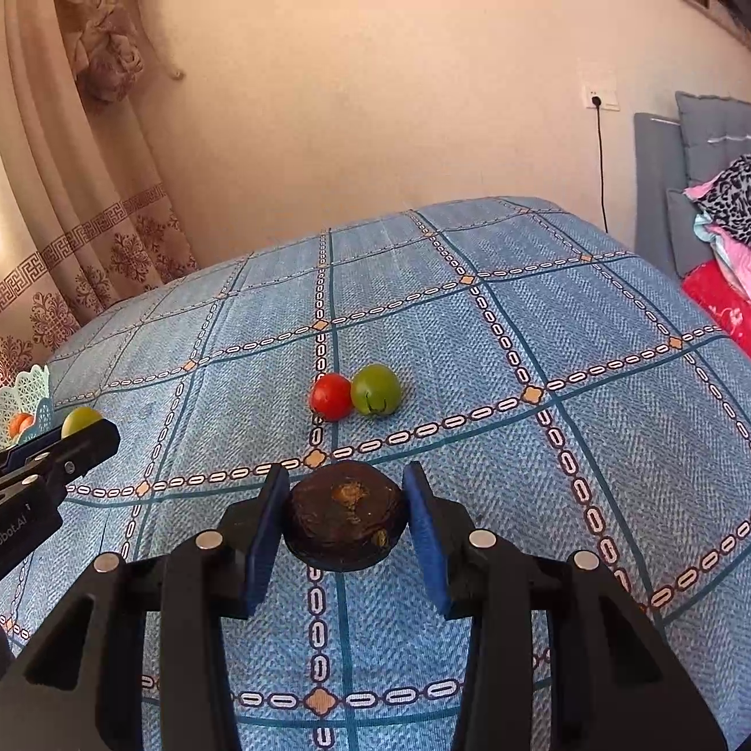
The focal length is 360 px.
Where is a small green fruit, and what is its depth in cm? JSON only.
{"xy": [376, 387], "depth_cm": 18.8}
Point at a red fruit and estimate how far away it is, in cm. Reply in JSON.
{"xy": [331, 394], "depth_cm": 20.0}
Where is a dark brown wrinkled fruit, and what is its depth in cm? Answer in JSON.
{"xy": [347, 512], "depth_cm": 10.0}
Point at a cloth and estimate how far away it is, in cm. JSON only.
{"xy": [558, 374], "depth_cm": 17.9}
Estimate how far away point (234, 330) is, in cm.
31.5
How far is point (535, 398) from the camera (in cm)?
17.4
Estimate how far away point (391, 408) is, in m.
0.191
